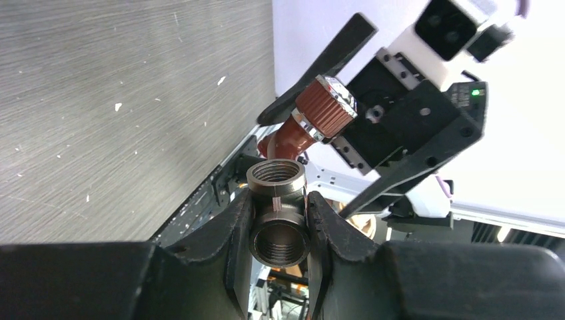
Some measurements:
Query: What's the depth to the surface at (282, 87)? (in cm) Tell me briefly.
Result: The surface at (282, 87) sits about 81.4 centimetres away.
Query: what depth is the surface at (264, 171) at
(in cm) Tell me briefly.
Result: The surface at (264, 171) sits about 13.5 centimetres away.
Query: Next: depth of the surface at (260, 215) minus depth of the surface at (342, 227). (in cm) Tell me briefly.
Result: Around 2.7 centimetres deeper.
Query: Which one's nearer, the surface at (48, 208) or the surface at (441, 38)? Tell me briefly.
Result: The surface at (441, 38).
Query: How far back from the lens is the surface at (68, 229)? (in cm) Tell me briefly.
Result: Approximately 29.0 centimetres.
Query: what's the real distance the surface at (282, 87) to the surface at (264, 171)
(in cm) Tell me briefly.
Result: ~71.3 centimetres
